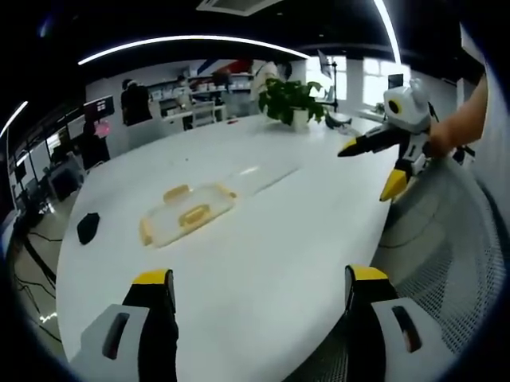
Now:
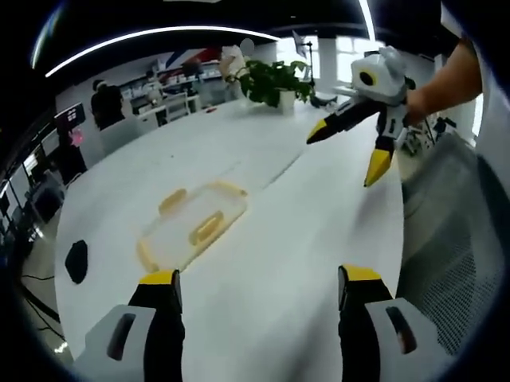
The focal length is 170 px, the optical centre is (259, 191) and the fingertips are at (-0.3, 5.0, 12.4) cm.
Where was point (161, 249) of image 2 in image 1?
[157, 227]
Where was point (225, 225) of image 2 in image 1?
[211, 216]
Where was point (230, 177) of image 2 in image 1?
[228, 181]
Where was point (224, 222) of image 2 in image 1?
[210, 213]
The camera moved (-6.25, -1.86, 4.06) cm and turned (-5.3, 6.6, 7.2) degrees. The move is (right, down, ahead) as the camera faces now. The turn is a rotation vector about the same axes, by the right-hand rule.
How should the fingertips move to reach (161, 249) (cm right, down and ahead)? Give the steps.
Same point in image 1: (157, 227)
Lens distortion: too large to triangulate
Depth ≈ 21.0 cm
Right of the camera ≈ -14.5 cm
Down from the camera ≈ 8.7 cm
From the fingertips = (right, down, depth) − fingertips = (-14.5, 8.7, 21.0) − (-0.3, 5.0, 12.4) = (-14.2, 3.7, 8.6) cm
Would closing now pinch that exact spot? no
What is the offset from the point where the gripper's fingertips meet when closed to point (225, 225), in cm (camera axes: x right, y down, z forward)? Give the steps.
Same point in image 1: (211, 216)
Lens distortion: small
Without the rotation = (211, 216) rotated by (5.3, -6.6, -7.2) degrees = (192, 208)
Disparity in x = 192 − 225 = -33 px
Pixels from centre = 192 − 259 = -67 px
Depth = (focal length × move right − pixels from centre × move ahead) / disparity = (170 × (-6.25) − (-67) × 4.06) / (-33) = (-1062.5 − (-272.02)) / (-33) = -790.48 / (-33) = 24.0 cm
Right of the camera ≈ -5.0 cm
Down from the camera ≈ 5.0 cm
From the fingertips = (right, down, depth) − fingertips = (-5.0, 5.0, 24.0) − (-0.3, 5.0, 12.4) = (-4.7, 0.0, 11.6) cm
Would closing now pinch that exact spot? no
